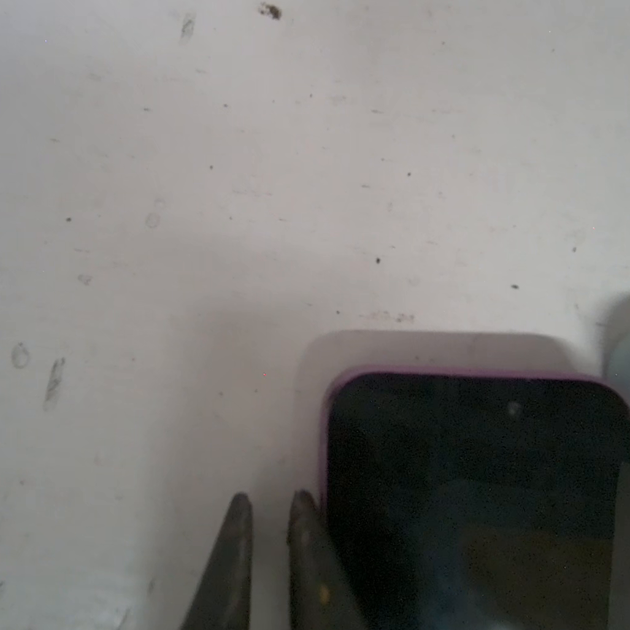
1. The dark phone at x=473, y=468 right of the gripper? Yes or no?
Yes
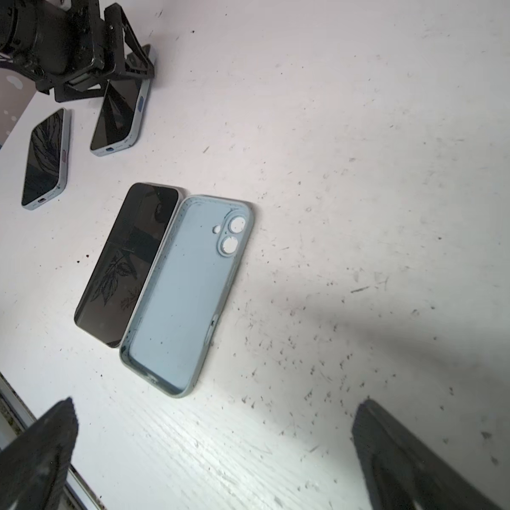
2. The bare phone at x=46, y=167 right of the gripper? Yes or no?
No
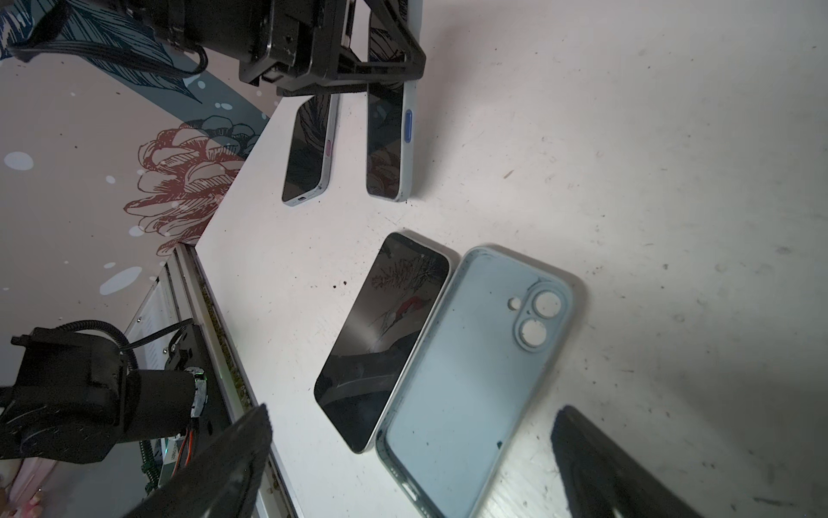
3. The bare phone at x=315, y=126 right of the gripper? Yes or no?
No
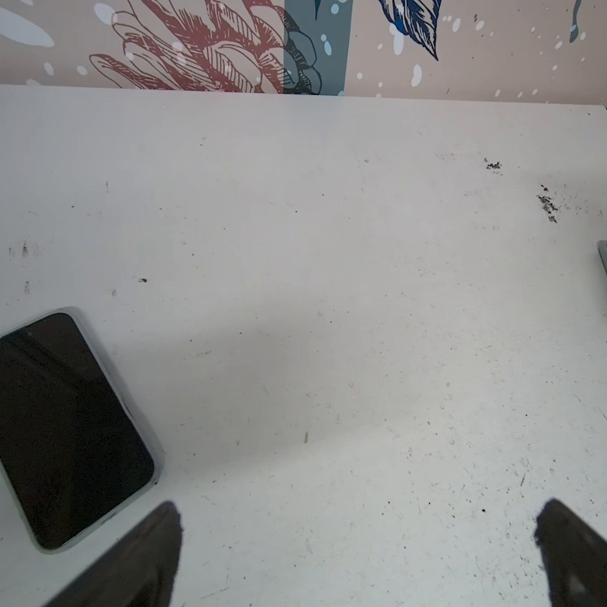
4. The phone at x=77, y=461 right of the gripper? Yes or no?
No
